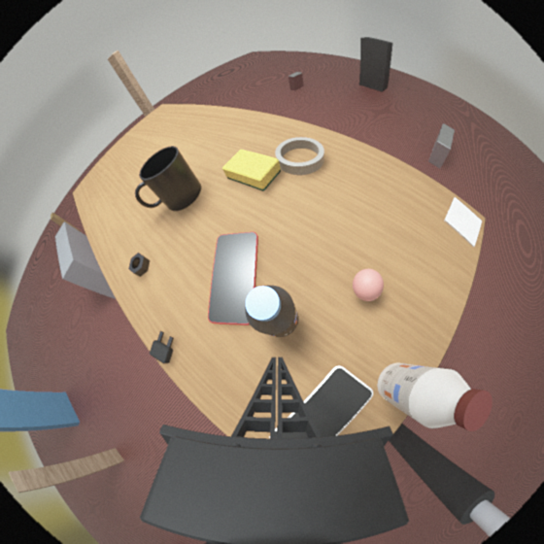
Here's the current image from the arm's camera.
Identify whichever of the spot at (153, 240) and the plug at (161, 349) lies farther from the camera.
the spot at (153, 240)

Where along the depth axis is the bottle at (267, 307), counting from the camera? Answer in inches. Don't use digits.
seven inches

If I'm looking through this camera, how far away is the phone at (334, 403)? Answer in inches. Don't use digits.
nine inches

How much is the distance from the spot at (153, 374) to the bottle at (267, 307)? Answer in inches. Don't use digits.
fifty-four inches

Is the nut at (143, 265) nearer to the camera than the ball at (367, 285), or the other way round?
the ball

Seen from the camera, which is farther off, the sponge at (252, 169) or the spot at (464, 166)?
the spot at (464, 166)

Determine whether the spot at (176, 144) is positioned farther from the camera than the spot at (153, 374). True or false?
false

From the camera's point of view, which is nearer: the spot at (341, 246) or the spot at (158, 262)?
the spot at (341, 246)

